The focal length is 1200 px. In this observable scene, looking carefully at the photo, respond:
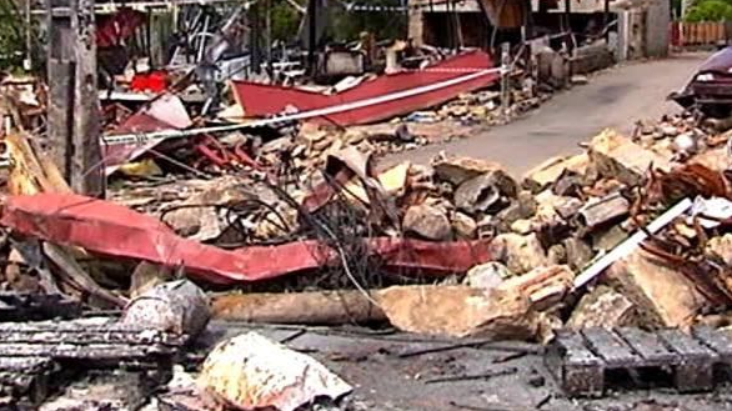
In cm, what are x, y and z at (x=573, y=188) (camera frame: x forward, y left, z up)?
(1096, -192, 16)

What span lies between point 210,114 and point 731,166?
950 cm

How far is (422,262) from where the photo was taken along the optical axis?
9251 millimetres

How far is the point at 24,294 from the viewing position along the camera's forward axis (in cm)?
822

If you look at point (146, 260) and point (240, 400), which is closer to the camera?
point (240, 400)

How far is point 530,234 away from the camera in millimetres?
9863

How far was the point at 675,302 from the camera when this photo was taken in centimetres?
829

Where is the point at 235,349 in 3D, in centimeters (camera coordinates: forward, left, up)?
(583, 63, -69)

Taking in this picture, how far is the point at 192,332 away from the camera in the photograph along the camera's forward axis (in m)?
6.98

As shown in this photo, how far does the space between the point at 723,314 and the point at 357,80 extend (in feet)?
42.2

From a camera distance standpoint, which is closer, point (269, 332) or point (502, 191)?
point (269, 332)

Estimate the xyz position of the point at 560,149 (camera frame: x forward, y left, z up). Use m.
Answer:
(15.79, -2.58, 0.75)

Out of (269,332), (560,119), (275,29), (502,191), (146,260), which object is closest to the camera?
(269,332)

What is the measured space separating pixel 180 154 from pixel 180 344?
913 cm

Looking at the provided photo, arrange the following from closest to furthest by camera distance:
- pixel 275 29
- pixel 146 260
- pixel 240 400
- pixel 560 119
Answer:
pixel 240 400 < pixel 146 260 < pixel 560 119 < pixel 275 29

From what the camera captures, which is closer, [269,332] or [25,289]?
[269,332]

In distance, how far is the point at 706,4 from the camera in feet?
153

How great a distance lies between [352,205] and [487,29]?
18153 mm

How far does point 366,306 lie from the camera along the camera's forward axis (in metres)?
8.44

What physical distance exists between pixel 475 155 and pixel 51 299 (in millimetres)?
8511

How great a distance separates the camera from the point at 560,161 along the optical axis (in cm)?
1196

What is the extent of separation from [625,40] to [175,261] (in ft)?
76.7

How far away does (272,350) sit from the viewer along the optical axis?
587 cm
